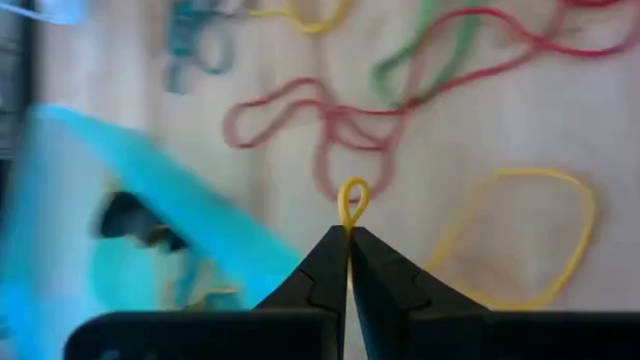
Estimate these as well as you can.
**Going by depth from the camera, is point <278, 203> the nearer one relative to point <124, 122>? Yes or no?**
yes

**Camera distance of point <440, 67>?**
0.166 m

**Which has more distance from the camera: point <476, 10> or point <297, 176>?**
point <297, 176>

**Find the depth of point <346, 139>.**
0.190 m

